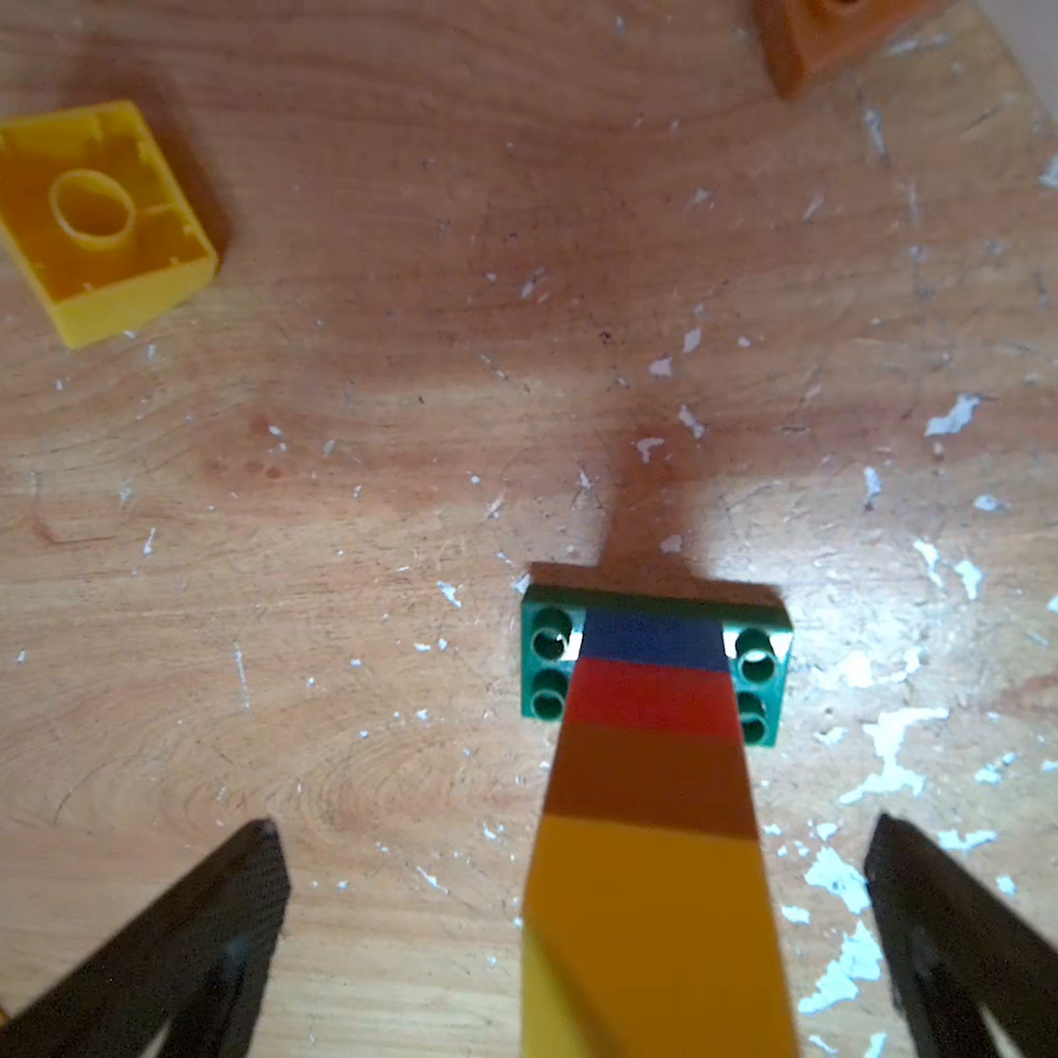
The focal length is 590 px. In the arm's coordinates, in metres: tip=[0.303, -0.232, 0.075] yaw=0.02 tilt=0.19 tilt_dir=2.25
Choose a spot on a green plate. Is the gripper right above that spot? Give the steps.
Green plate: pixel (547, 656)
Where the gripper would land: (568, 847)
Gap right in the picture ≈ -0.011 m
Gap up in the picture ≈ 0.001 m
Picture right, in the arm's axes = (cos(yaw), sin(yaw)) = (cos(0.02), sin(0.02)) = (1.000, 0.020)
Picture up, in the arm's axes = (-sin(yaw), cos(yaw)) = (-0.020, 1.000)
Move = gap right × picture right + gap up × picture up = -0.011 × (1.000, 0.020) + 0.001 × (-0.020, 1.000) = (-0.011, 0.001) m
Target = tip + move = (0.303, -0.232) + (-0.011, 0.001) = (0.292, -0.231) m
Distance to move = √((-0.011)² + 0.001²) = 0.011 m
Lined up (within 0.02 m)? 0.011 < 0.02, so yes
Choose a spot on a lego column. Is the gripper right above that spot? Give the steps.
Lego column: pixel (651, 778)
Where the gripper would land: (568, 847)
Gap right in the picture ≈ 0.013 m
Gap up in the picture ≈ 0.011 m
Picture right, in the arm's axes = (cos(yaw), sin(yaw)) = (cos(0.02), sin(0.02)) = (1.000, 0.020)
Picture up, in the arm's axes = (-sin(yaw), cos(yaw)) = (-0.020, 1.000)
Move = gap right × picture right + gap up × picture up = 0.013 × (1.000, 0.020) + 0.011 × (-0.020, 1.000) = (0.013, 0.011) m
Target = tip + move = (0.303, -0.232) + (0.013, 0.011) = (0.316, -0.221) m
Distance to move = √(0.013² + 0.011²) = 0.017 m
Lined up (within 0.02 m)? 0.017 < 0.02, so yes
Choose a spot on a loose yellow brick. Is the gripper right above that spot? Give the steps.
Loose yellow brick: pixel (84, 220)
Where the gripper would land: (568, 847)
Gap right in the picture ≈ -0.103 m
Gap up in the picture ≈ 0.094 m
Picture right, in the arm's axes = (cos(yaw), sin(yaw)) = (cos(0.02), sin(0.02)) = (1.000, 0.020)
Picture up, in the arm's axes = (-sin(yaw), cos(yaw)) = (-0.020, 1.000)
Move = gap right × picture right + gap up × picture up = -0.103 × (1.000, 0.020) + 0.094 × (-0.020, 1.000) = (-0.105, 0.092) m
Target = tip + move = (0.303, -0.232) + (-0.105, 0.092) = (0.198, -0.140) m
Distance to move = √((-0.105)² + 0.092²) = 0.140 m
Lined up (within 0.02 m)? 0.140 ≥ 0.02, so no
